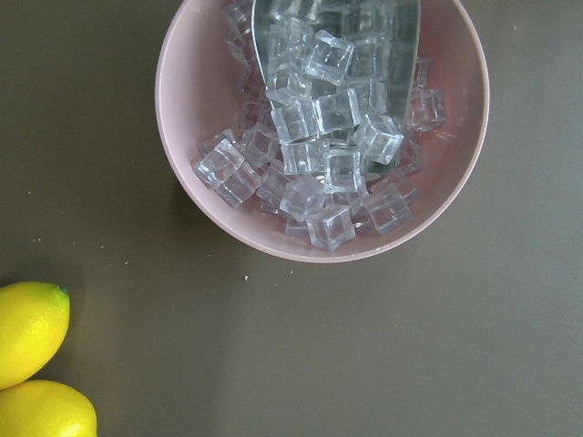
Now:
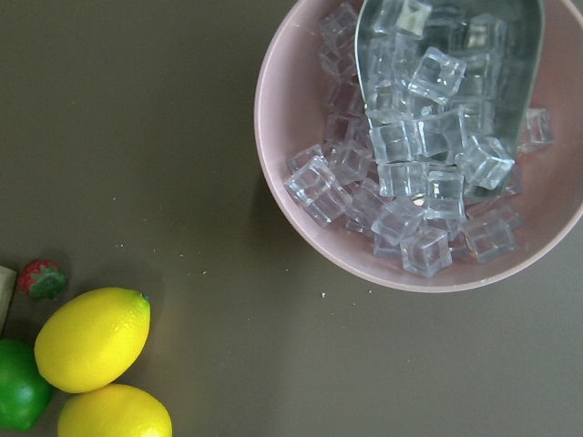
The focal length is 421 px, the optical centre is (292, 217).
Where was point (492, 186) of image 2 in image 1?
[387, 161]
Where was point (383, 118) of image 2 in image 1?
[283, 100]
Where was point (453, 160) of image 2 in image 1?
[352, 139]
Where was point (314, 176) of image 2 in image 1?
[221, 158]
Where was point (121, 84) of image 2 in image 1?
[33, 75]
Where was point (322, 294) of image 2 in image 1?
[245, 277]
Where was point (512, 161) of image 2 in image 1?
[401, 136]
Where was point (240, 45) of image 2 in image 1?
[154, 35]
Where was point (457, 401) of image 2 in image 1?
[378, 372]
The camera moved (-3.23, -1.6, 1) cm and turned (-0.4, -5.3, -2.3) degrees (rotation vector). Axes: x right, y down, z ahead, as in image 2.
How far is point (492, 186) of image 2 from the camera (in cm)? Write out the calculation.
In image 1: (387, 161)
Lens distortion: small
Without the rotation = (387, 161) rotated by (0.4, 5.3, 2.3) degrees = (431, 161)
Parallax in x = 431 - 492 = -61 px
Pixels from centre = 431 - 292 = 139 px
Depth = (focal length * move right - pixels from centre * move ahead) / parallax = (421 * (-3.23) - 139 * 1) / (-61) = (-1359.83 - 139) / (-61) = -1498.83 / (-61) = 24.6 cm
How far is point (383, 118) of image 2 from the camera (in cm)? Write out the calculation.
In image 1: (283, 100)
Lens distortion: small
Without the rotation = (283, 100) rotated by (0.4, 5.3, 2.3) degrees = (327, 97)
Parallax in x = 327 - 383 = -56 px
Pixels from centre = 327 - 292 = 35 px
Depth = (focal length * move right - pixels from centre * move ahead) / parallax = (421 * (-3.23) - 35 * 1) / (-56) = (-1359.83 - 35) / (-56) = -1394.83 / (-56) = 24.9 cm
